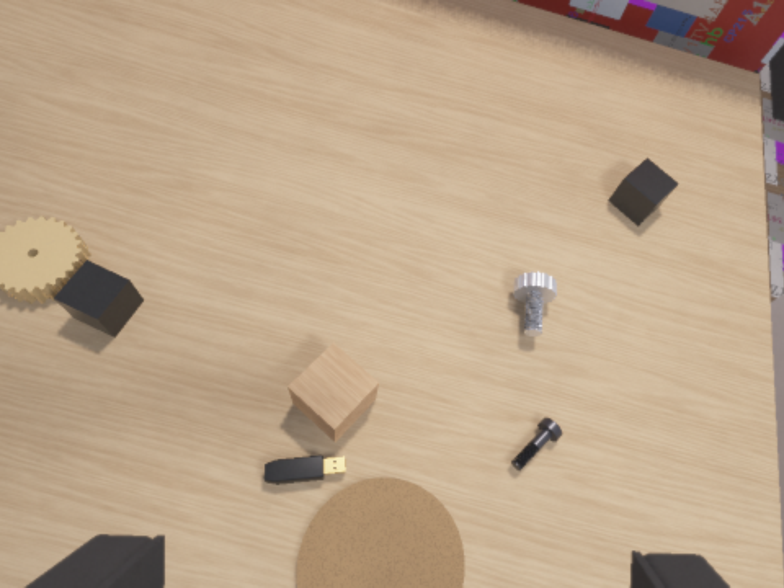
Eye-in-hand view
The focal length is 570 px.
1. Compare the gear near 35,258 and the cube near 100,298: which is nearer the fingertips?
cube
2. Specify the displacement of the fingertips to the bolt near 533,296, resolved along the gripper's left-right, up-down and forward-back axes. In inches, please. Just the number. Use signs: + is left and up and forward.
[-2.6, 2.1, 10.2]
3. how far is the block near 642,191 off the gripper centerline, left or right? In inches, please. Just the number. Use signs: + is left.
-6.0
4. Do we move right or left to line up with the block near 334,392?
left
5. Relative to my gripper, is the plug near 302,469 on the left or the right?
left
6. What's the left-right, up-down, front-back correction to get the jaws on pixel 512,116? In inches, please. Just the number. Use signs: + is left and up and forward.
[-2.4, 7.8, 14.0]
